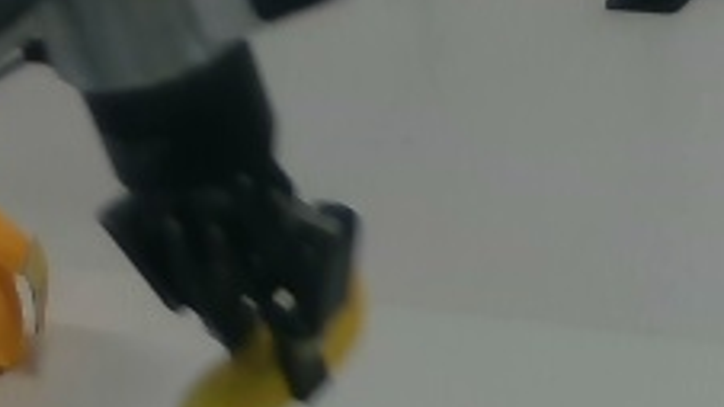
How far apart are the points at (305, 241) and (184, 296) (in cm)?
10.1
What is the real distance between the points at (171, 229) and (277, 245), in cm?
4.7
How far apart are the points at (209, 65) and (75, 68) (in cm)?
5.6
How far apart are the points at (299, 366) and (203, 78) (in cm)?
15.4
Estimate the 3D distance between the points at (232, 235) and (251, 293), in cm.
3.0
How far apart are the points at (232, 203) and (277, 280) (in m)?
0.04
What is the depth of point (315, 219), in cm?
82.2
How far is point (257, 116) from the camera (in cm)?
81.4
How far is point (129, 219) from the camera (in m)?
0.89
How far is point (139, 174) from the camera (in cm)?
81.1
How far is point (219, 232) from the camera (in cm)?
83.4
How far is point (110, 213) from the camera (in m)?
0.89
